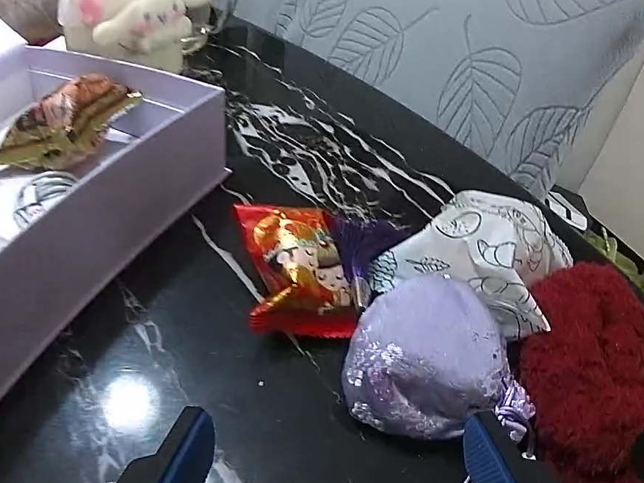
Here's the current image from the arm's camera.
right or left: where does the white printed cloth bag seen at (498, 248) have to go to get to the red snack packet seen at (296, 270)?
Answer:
Left
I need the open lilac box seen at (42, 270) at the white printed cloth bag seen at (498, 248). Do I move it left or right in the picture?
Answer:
Right
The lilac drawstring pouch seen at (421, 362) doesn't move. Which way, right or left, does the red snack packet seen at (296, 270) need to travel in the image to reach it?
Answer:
Right
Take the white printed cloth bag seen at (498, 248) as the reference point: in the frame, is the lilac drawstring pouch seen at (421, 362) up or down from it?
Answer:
Down
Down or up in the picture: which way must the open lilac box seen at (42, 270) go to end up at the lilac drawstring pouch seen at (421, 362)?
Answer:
Down
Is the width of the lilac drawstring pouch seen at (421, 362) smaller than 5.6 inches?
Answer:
Yes
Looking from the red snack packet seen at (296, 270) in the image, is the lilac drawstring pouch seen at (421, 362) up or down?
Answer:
Down
